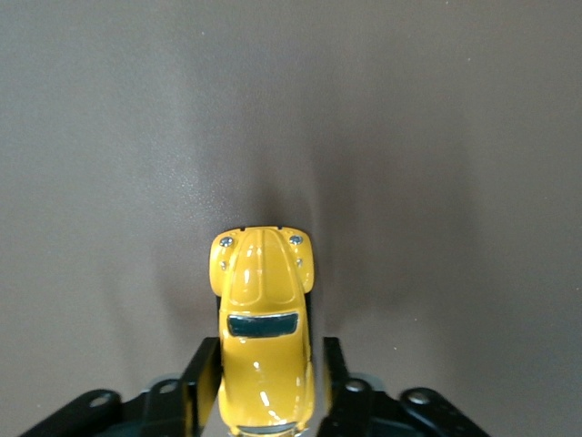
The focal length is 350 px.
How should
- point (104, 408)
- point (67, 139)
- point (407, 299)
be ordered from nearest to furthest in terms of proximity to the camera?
point (104, 408) < point (67, 139) < point (407, 299)

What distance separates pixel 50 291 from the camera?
16.8 cm

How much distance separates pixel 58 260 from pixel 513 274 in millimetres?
228

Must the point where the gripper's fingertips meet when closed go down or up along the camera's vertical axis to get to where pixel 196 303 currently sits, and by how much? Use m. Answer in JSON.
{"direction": "up", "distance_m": 0.022}

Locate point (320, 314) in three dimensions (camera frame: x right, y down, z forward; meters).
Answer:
(0.014, 0.047, 0.179)

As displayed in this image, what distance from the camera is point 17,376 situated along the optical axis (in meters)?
0.173

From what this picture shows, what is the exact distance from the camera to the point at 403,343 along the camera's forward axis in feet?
0.605

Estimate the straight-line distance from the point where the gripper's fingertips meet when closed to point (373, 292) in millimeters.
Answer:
59

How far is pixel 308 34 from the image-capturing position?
0.160 m

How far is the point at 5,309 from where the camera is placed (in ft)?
0.552

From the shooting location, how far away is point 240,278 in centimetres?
14.6

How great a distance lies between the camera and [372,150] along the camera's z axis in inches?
6.67

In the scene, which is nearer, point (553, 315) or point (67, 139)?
point (67, 139)

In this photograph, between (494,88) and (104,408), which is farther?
(494,88)

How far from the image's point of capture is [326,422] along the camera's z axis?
0.299 ft

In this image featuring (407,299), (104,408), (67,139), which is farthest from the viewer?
(407,299)

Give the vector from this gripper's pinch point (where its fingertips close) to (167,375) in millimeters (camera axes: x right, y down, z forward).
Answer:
(-52, 14, 10)

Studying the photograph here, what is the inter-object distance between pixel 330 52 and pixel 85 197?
13.2cm

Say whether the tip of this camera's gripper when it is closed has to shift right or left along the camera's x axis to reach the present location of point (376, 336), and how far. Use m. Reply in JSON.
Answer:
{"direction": "right", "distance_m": 0.054}

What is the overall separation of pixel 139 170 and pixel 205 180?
30 millimetres

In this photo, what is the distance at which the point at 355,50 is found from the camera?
0.533 feet

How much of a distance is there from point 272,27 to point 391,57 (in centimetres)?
5.7

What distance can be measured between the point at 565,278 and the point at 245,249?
16.9 cm

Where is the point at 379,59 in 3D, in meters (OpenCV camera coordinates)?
(0.040, -0.076, 0.164)

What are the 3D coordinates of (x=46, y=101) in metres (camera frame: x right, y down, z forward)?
(-0.111, -0.054, 0.157)

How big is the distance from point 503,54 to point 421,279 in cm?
11.6

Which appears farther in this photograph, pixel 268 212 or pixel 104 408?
pixel 268 212
